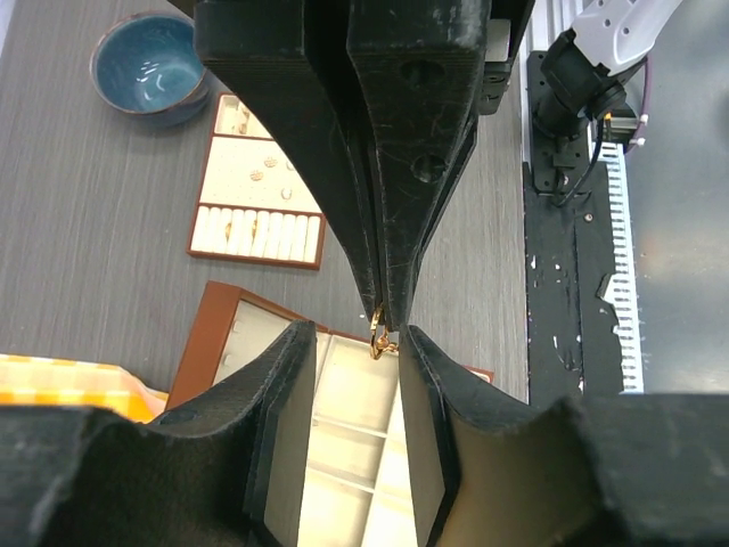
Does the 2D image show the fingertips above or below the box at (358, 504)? above
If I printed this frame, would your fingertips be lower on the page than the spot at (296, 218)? yes
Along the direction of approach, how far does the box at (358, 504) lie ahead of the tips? 3.3 centimeters
